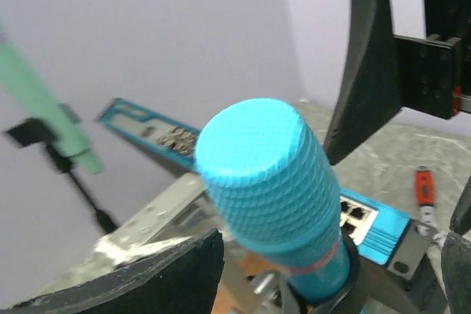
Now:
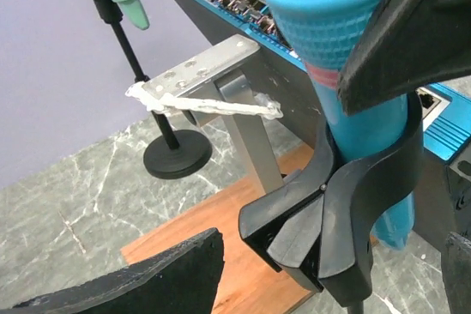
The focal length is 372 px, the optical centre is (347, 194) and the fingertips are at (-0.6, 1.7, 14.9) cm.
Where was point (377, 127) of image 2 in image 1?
[329, 279]
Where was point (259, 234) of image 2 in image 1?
out of view
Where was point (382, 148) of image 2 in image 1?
[336, 289]
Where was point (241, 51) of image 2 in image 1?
[194, 190]
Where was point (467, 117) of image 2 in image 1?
[392, 225]
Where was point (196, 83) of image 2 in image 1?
[158, 228]
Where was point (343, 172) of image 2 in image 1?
out of view
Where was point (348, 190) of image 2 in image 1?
out of view
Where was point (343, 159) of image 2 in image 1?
[307, 304]
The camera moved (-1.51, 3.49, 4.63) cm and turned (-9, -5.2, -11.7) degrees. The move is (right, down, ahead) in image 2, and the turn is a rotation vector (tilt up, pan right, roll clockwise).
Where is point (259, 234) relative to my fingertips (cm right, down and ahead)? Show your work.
Match in image 1: out of view, so can't triangulate
Depth by eye: about 16.1 cm
Right of the camera = (x - centre x) * depth / focal length = (259 - 347) * 16.1 / 372 = -3.8 cm
Down from the camera = (y - centre y) * depth / focal length = (234 - 194) * 16.1 / 372 = 1.7 cm
Offset = (right, down, depth) - fingertips = (-3.8, 1.7, 16.1) - (-0.6, 1.7, 14.9) = (-3.2, 0.0, 1.2) cm
If I closed now, would that point be between the fingertips? maybe
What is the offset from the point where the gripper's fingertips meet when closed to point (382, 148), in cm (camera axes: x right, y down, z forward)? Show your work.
Match in image 1: (336, 289)
Lens distortion: small
Corrected for the turn = (336, 289) rotated by (9, 5.2, 11.7) degrees = (357, 228)
Shift in y = 228 - 148 = 80 px
Pixels from centre = 228 - 194 = 34 px
Depth = (focal length * move down - pixels from centre * move ahead) / shift = (372 * 3.49 - 34 * 4.63) / 80 = (1298.28 - 157.42) / 80 = 1140.86 / 80 = 14.3 cm
Right of the camera = (x - centre x) * depth / focal length = (382 - 347) * 14.3 / 372 = 1.3 cm
Down from the camera = (y - centre y) * depth / focal length = (148 - 194) * 14.3 / 372 = -1.8 cm
Offset = (right, down, depth) - fingertips = (1.3, -1.8, 14.3) - (-0.6, 1.7, 14.9) = (1.9, -3.5, -0.6) cm
If I closed now, would that point be between the fingertips? no
